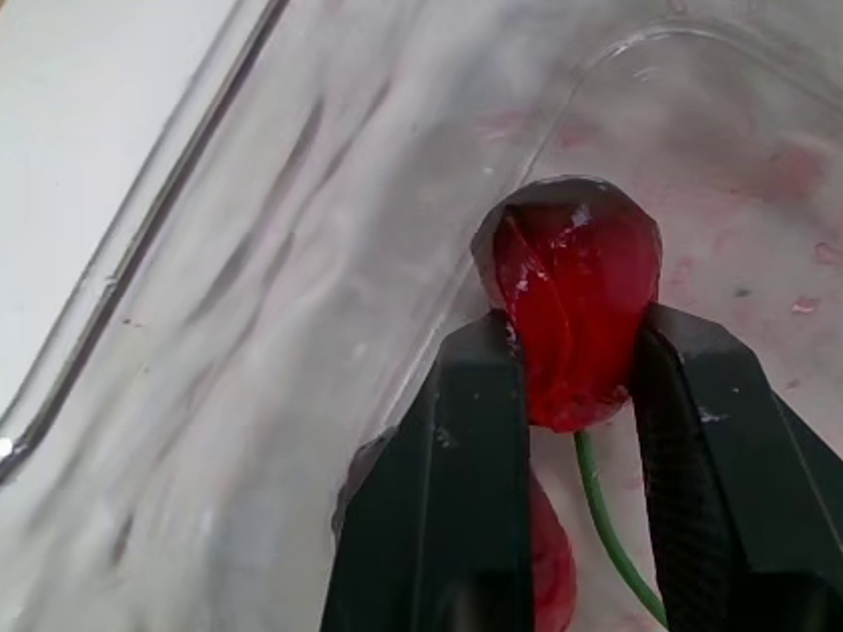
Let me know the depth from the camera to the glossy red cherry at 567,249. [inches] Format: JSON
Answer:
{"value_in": 3.6}
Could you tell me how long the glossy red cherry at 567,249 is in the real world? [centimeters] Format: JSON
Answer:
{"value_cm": 3.0}
